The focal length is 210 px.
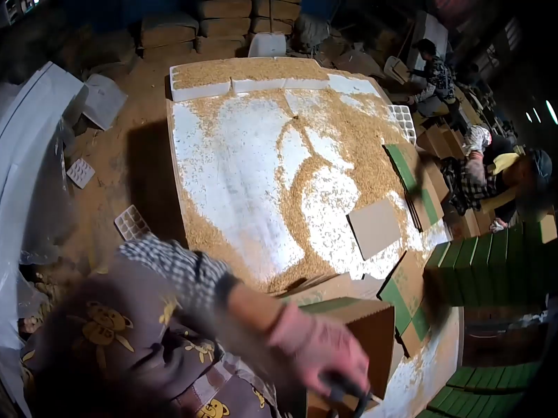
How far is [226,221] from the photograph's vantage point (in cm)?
62.5

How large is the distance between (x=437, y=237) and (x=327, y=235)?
68.4 centimetres

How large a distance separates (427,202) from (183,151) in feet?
3.64

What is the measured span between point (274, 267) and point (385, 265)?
17.47 inches

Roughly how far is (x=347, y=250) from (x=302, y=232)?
0.591 ft

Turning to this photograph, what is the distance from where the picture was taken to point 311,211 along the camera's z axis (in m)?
0.71

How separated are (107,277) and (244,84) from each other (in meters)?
0.84

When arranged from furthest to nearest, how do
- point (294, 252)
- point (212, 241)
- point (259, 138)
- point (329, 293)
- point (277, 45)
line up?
point (277, 45)
point (259, 138)
point (294, 252)
point (212, 241)
point (329, 293)

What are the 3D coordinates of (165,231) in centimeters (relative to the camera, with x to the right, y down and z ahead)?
(-64.6, 12.9, 110.2)

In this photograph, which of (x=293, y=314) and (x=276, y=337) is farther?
(x=293, y=314)

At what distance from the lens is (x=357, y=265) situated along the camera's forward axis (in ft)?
2.29

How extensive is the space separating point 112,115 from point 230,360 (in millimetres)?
1894

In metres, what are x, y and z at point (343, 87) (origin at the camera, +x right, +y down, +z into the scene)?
(0.372, -0.659, 1.002)

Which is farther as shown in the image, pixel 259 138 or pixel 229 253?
pixel 259 138

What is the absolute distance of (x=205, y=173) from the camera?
64.9 centimetres

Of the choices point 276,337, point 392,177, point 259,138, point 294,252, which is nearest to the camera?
point 276,337

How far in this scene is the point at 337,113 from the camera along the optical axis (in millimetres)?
898

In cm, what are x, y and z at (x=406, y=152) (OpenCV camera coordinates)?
(67.3, -28.8, 94.4)

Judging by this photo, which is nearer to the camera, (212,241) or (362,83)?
(212,241)

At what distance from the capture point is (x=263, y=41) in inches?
57.42

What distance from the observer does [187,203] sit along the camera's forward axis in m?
0.60

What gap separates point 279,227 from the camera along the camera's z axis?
663mm

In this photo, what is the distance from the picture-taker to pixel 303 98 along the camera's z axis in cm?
87.3
